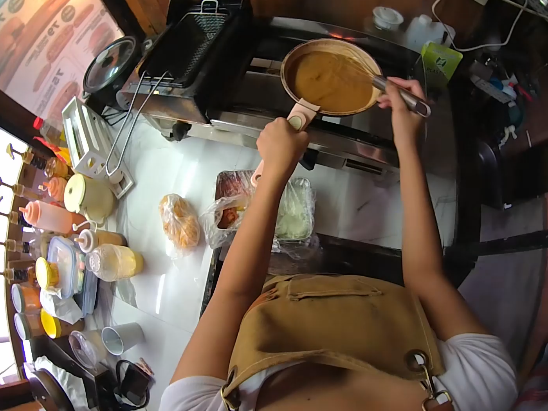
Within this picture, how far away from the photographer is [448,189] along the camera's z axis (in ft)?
1.752

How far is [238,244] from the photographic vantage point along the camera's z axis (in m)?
0.340

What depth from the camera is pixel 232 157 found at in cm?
60.5

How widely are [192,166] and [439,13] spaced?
807 millimetres

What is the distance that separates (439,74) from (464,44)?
0.455 feet

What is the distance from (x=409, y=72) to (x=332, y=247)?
1.561 feet

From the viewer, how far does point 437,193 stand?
1.766 feet

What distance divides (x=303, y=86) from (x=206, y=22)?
31.6cm

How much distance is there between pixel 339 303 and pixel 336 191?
357 millimetres

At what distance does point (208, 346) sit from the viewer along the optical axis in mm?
231

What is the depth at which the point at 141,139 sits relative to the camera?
656 millimetres

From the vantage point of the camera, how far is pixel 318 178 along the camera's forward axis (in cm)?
57.7

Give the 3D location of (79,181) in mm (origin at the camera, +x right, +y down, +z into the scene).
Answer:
(-512, -56, 479)

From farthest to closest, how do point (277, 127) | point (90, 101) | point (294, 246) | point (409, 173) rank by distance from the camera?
point (90, 101) → point (294, 246) → point (277, 127) → point (409, 173)

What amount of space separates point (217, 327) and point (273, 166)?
23.5 centimetres

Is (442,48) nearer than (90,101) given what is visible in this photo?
Yes

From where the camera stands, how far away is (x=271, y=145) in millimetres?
366

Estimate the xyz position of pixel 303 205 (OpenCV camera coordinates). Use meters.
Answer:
(0.063, 0.000, 0.509)

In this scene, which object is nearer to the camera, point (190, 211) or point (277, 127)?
point (277, 127)

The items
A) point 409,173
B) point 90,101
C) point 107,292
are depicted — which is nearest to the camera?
point 409,173

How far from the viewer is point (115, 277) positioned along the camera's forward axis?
1.448 ft

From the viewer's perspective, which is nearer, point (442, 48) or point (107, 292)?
point (442, 48)

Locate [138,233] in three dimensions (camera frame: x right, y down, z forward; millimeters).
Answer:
(-371, 80, 583)
